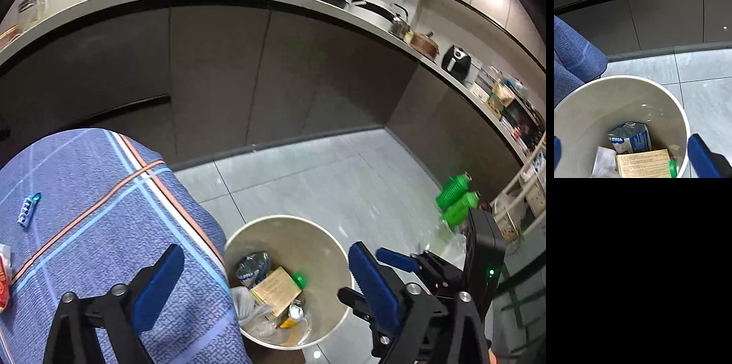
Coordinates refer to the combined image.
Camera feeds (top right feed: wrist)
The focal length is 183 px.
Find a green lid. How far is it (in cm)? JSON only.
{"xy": [672, 169], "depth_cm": 31.7}
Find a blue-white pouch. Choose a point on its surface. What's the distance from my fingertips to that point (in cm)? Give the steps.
Where the fingertips would meet: at (626, 137), depth ≈ 12.9 cm
Blue-white pouch: at (630, 138), depth ≈ 32.7 cm
Ahead = object depth - fingertip depth = 32.7 - 12.9 = 19.8 cm
Right of the fingertips ≈ 0.8 cm
Down from the fingertips ≈ 5.6 cm
Distance = sqrt(ahead^2 + right^2 + down^2) = sqrt(19.8^2 + 0.8^2 + 5.6^2) = 20.6 cm
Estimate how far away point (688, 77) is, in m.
0.835
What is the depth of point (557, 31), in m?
0.302
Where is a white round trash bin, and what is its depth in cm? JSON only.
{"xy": [571, 104], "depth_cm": 26.8}
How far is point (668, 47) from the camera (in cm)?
92.4
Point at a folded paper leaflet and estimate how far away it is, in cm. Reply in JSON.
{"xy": [643, 169], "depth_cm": 31.4}
